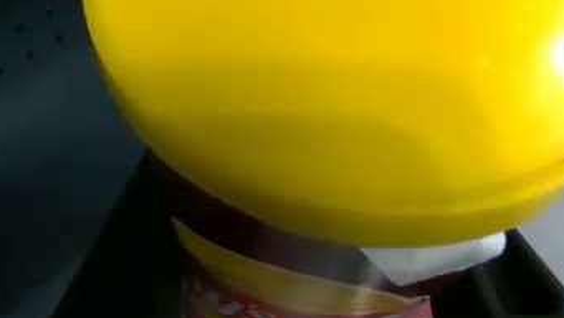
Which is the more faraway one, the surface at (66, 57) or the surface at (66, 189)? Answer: The surface at (66, 57).
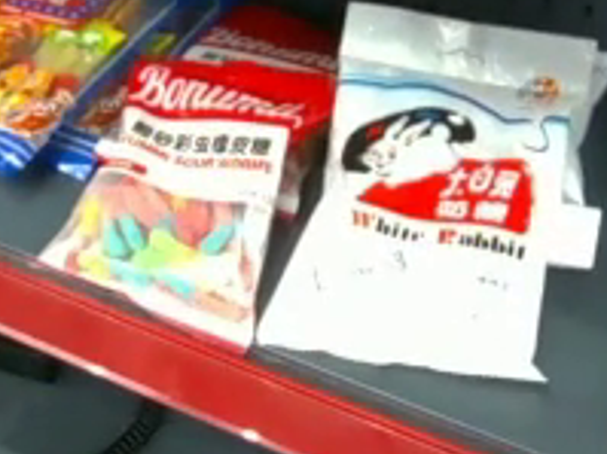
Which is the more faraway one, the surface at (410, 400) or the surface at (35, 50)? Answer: The surface at (35, 50).
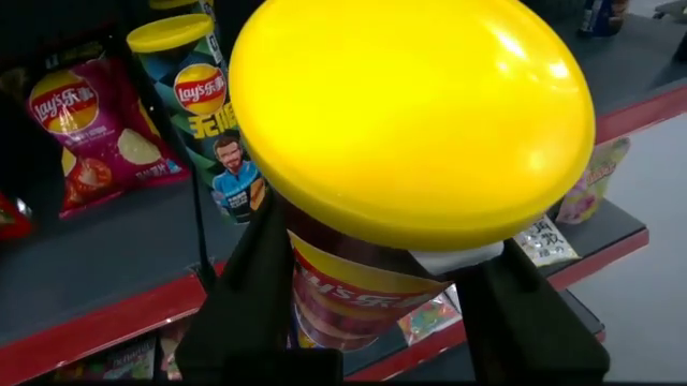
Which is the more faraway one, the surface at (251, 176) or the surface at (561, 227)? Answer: The surface at (561, 227).
